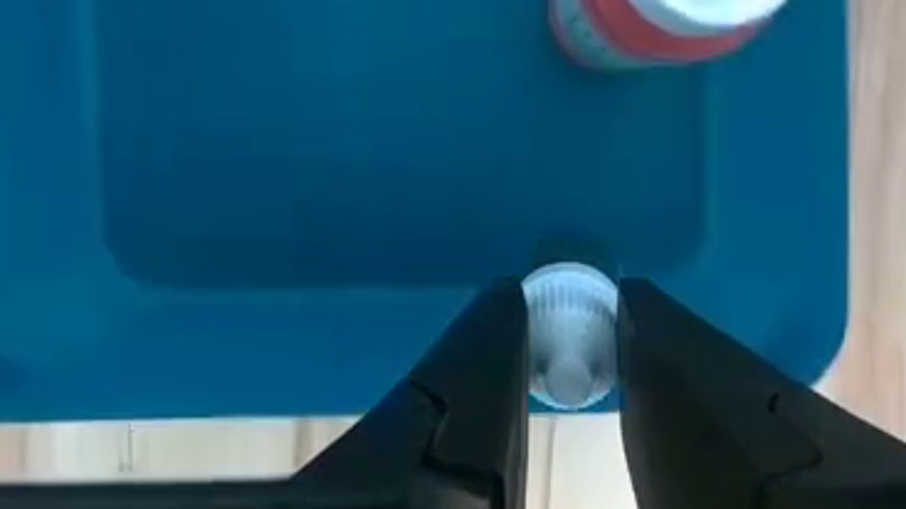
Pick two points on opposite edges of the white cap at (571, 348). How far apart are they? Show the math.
Real size ≈ 2.0 cm
Opposite edges: (571, 263), (571, 411)
Apparent size = 411 - 263 = 148 px
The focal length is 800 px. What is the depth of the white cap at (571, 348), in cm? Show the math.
Depth = focal length · real size / apparent size = 800 · 2.0 / 148 = 10.8 cm
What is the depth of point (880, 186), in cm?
22.0
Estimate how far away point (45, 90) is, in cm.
20.2
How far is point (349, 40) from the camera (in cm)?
21.6
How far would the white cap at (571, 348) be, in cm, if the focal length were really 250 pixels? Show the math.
Depth = focal length · real size / apparent size = 250 · 2.0 / 148 = 3.4 cm
